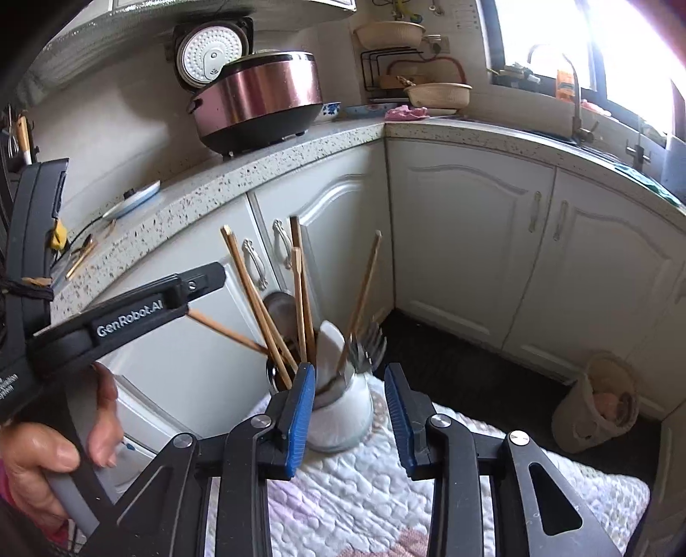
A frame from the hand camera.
distance from camera to the spot at pixel (148,397): 0.35m.
distance from camera to the spot at pixel (228,305): 0.44m.
distance from camera to the spot at pixel (207,375): 0.44m.
distance from camera to the spot at pixel (284,436): 0.07m.
